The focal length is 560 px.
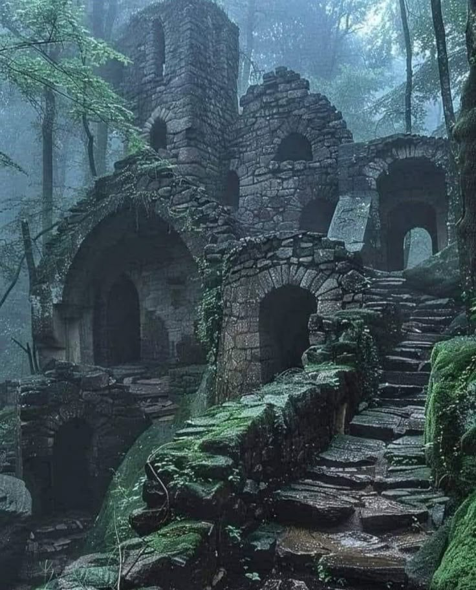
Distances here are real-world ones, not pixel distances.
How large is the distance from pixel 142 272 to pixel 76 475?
17.9 ft

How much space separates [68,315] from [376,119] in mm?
22802

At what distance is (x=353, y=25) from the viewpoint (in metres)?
29.1

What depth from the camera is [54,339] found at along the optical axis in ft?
45.2

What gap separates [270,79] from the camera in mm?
15867

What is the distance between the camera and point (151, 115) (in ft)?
55.1

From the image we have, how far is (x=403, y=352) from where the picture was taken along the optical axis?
7480 mm

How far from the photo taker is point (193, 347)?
42.0ft

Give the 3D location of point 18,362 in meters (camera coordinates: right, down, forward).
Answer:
(-9.23, 2.83, 23.67)

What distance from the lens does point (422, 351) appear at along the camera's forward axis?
294 inches

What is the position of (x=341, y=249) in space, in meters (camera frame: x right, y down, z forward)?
(1.46, -0.64, 7.91)

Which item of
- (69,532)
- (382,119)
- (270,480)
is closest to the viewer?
(270,480)

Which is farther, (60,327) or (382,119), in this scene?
(382,119)

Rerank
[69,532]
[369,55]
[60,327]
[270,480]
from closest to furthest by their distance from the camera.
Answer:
[270,480]
[69,532]
[60,327]
[369,55]

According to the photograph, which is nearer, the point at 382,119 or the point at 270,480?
the point at 270,480

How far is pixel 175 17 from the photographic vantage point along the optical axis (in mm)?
16594

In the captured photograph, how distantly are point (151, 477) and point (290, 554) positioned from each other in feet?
2.99

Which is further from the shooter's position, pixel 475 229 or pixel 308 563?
pixel 475 229

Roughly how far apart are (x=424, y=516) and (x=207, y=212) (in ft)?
28.9

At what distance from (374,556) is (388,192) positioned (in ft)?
44.9

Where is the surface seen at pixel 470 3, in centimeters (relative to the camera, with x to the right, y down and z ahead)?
(227, -285, 551)

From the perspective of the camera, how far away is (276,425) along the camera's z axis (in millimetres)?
3984

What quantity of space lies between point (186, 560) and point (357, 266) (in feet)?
19.5
